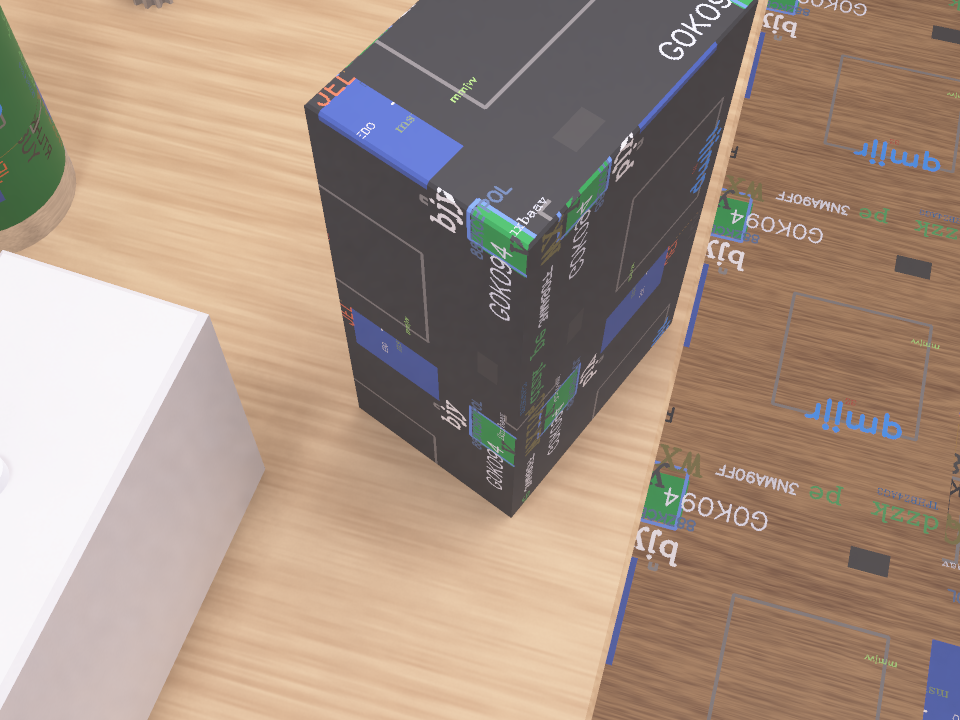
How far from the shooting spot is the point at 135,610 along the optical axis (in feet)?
1.163

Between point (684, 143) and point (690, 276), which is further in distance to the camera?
point (690, 276)

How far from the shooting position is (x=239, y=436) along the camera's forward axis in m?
0.397

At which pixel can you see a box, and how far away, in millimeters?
[517,213], 287 millimeters

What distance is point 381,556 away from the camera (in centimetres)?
42.0

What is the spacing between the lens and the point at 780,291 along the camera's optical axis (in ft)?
5.050

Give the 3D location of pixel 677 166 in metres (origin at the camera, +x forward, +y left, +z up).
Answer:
(0.346, -0.054, 0.053)

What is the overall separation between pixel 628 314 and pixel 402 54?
0.414 ft

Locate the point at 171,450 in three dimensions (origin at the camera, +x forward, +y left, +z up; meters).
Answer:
(0.345, 0.085, -0.025)

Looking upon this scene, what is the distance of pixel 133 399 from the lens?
327 mm

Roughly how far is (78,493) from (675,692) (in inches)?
42.56

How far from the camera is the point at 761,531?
138.9 centimetres

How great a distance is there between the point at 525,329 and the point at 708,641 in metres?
1.085

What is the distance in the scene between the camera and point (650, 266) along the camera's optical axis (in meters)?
0.386

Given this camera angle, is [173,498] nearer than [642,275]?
Yes

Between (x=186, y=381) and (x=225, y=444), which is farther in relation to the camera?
(x=225, y=444)

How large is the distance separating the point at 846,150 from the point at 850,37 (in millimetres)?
199

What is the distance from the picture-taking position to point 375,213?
32.1cm
